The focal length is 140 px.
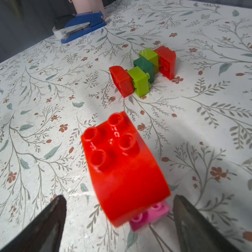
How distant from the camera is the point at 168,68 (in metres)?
0.228

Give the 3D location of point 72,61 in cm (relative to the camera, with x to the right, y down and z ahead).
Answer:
(-14.0, -15.5, 35.9)

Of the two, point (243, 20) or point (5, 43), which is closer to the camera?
point (243, 20)

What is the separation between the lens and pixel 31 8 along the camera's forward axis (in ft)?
1.553

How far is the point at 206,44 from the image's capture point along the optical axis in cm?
26.9

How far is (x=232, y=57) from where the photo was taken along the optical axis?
0.233 m

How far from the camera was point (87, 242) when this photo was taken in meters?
0.138

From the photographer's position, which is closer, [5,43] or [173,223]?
[173,223]

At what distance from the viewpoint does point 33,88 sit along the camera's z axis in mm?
329

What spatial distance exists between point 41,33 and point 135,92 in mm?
523

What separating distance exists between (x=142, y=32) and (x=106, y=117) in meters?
0.260

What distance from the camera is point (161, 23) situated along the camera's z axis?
0.362 m

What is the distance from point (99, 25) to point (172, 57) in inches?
13.21

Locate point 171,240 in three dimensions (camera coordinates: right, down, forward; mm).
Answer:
(39, 93, 126)

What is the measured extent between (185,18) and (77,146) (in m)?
0.373

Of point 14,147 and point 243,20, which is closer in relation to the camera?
point 14,147

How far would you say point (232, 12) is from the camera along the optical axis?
1.010ft
